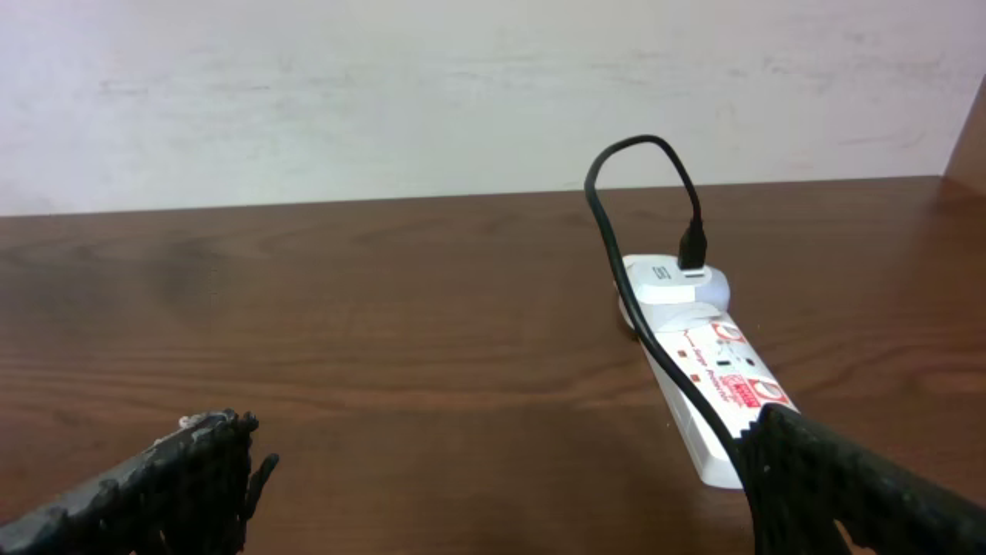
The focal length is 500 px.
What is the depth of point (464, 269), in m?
0.472
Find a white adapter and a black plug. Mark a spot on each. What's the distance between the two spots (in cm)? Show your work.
White adapter: at (683, 295), depth ≈ 32.6 cm
Black plug: at (694, 245), depth ≈ 33.9 cm
Difference across the image ≈ 3.5 cm
Depth difference = 33.9 − 32.6 = 1.3 cm
Total distance = √(difference across the image² + depth difference²) = √(3.5² + 1.3²) = 3.7 cm
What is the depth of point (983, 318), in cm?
37.6
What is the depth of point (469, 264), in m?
0.480
